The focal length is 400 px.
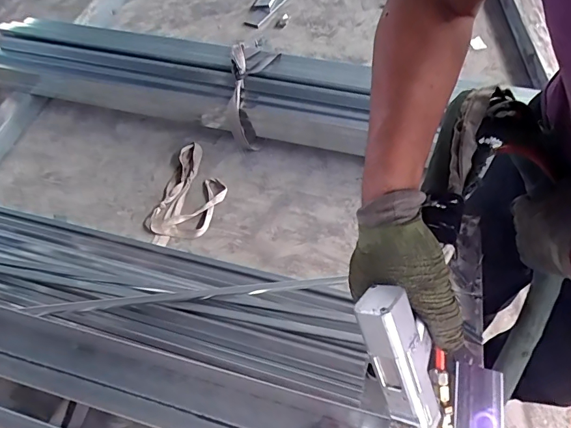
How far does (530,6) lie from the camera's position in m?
1.924

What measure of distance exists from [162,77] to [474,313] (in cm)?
150.4

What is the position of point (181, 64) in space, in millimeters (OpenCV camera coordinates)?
(-431, -621, 1643)

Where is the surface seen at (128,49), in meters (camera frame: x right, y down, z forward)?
(-0.647, -0.677, 1.637)

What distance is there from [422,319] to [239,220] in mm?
1256

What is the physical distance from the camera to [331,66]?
1.504m

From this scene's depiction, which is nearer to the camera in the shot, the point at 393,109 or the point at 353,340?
the point at 393,109

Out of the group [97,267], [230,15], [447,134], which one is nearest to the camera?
[447,134]

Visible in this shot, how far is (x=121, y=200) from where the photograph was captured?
1.656 meters

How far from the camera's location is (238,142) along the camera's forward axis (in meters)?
1.732

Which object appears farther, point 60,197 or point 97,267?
point 60,197

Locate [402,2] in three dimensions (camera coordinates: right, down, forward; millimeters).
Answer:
(112, -204, 382)

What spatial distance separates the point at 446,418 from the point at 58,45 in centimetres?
177.7

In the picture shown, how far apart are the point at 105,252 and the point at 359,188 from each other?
3.218ft

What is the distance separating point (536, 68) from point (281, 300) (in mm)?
1728

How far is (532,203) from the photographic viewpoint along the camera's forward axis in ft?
1.609

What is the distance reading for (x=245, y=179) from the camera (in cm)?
168.0

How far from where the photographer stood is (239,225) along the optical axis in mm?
1551

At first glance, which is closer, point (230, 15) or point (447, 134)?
point (447, 134)

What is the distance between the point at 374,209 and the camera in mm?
351

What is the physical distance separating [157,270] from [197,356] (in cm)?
33.6

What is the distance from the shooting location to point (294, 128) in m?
1.549

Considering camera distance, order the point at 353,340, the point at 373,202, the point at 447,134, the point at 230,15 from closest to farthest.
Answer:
the point at 373,202 → the point at 447,134 → the point at 353,340 → the point at 230,15
